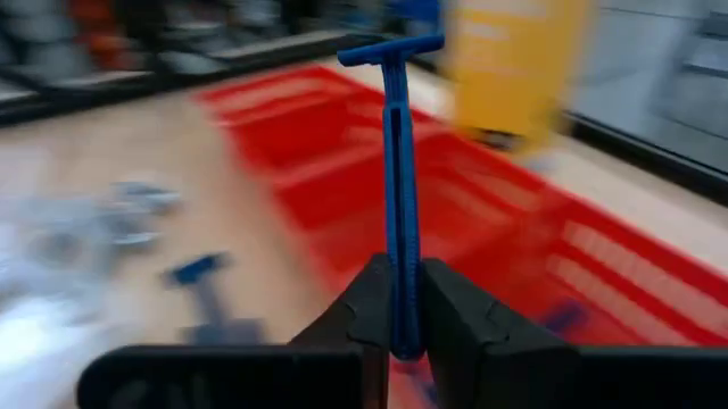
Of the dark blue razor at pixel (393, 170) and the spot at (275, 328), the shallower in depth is the dark blue razor at pixel (393, 170).
